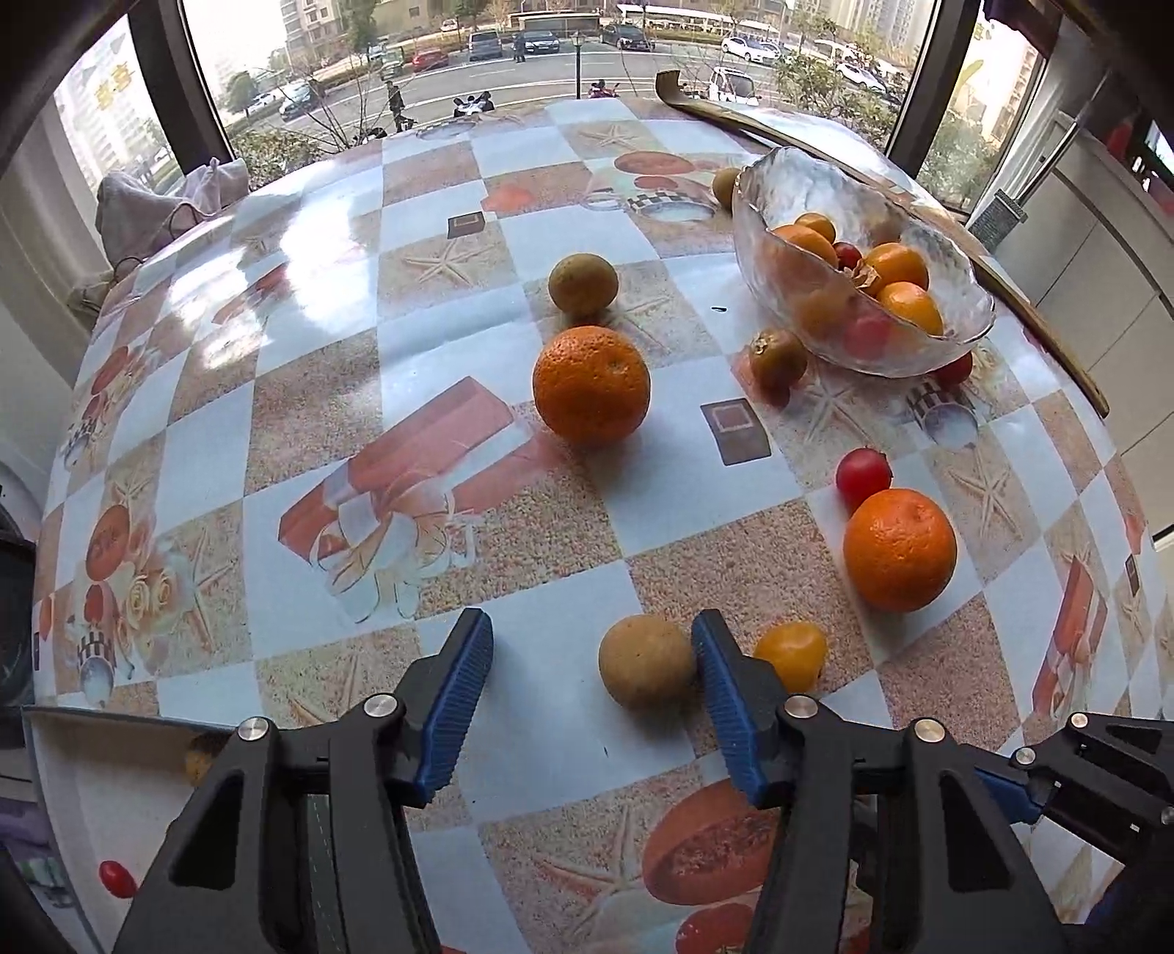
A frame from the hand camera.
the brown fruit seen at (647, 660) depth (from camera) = 10.3 cm.
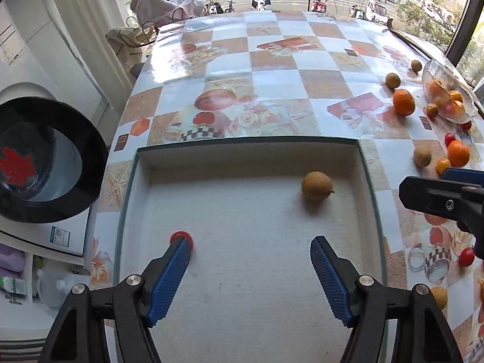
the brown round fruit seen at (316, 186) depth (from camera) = 16.4 cm.
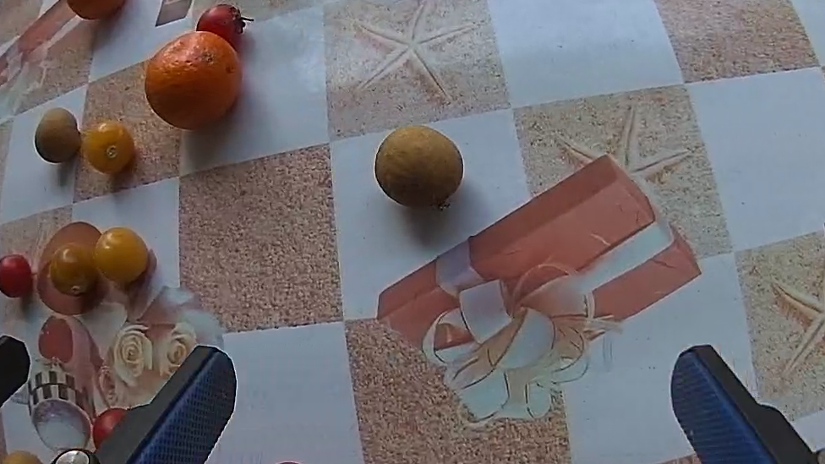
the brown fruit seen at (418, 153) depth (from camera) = 15.7 cm.
